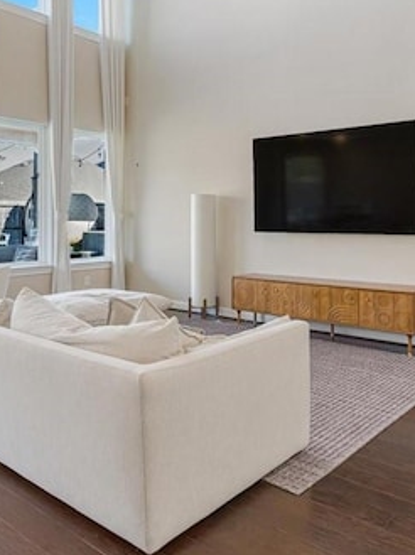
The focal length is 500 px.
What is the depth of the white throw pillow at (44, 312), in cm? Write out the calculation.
Edge pixels: (22, 289), (90, 328)
Physical span ≈ 36.9 cm
Apparent span = √((90 − 22)² + (328 − 289)²) = 78 px
Distance from the camera = focal length × physical span / apparent span = 500 × 36.9 / 78 = 236.5 cm
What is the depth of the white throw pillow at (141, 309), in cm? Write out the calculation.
Edge pixels: (106, 316), (168, 316)
Physical span ≈ 29.0 cm
Apparent span = 168 − 106 = 62 px
Distance from the camera = focal length × physical span / apparent span = 500 × 29.0 / 62 = 233.9 cm
